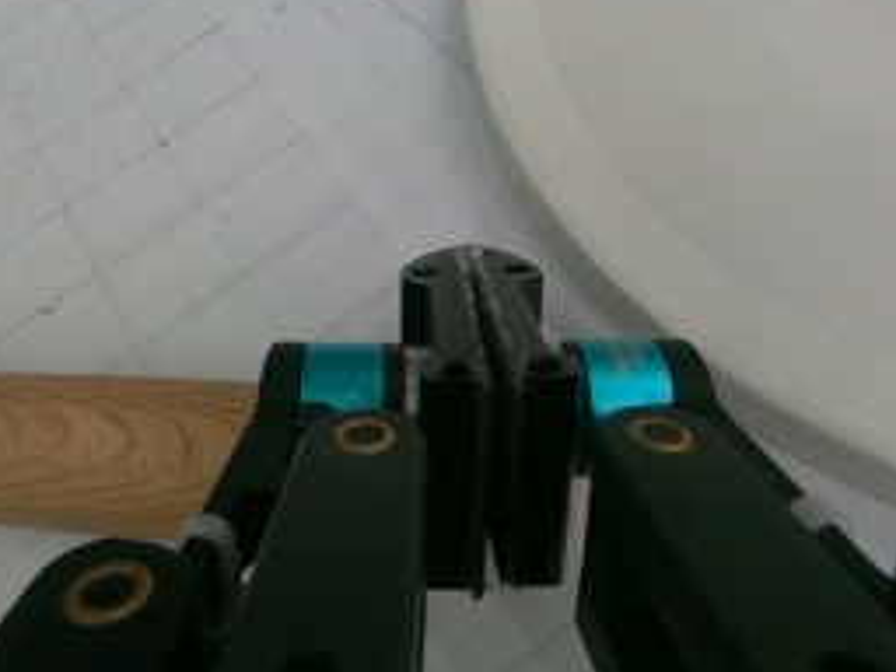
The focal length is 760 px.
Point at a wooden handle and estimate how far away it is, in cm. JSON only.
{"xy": [89, 453], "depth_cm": 10.8}
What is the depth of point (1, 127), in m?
0.170
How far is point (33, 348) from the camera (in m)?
0.142
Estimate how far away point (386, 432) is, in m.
0.068
